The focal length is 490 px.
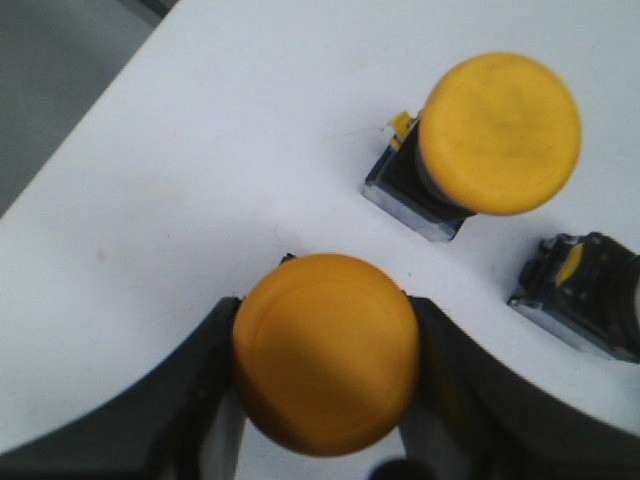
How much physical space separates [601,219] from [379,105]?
98 mm

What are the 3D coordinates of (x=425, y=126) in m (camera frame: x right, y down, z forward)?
(0.024, -0.021, 0.114)

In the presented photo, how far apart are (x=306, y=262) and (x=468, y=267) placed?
100 millimetres

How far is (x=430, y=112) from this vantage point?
0.114 m

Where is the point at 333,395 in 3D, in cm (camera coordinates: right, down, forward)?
(0.3, 3.5, 9.8)

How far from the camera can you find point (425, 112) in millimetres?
115

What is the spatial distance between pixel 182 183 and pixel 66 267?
0.161 feet

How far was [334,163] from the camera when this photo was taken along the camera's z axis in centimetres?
18.6

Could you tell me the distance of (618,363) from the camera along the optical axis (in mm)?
189

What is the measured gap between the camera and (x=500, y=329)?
0.611 feet

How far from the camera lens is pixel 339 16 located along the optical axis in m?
0.193

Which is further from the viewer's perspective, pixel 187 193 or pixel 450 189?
pixel 187 193

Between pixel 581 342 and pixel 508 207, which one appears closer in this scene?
pixel 508 207

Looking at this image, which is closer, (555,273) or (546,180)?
(546,180)

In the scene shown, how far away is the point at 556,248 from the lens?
0.564 feet

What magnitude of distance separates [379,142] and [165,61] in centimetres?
8.6

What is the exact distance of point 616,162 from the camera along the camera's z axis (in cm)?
19.8
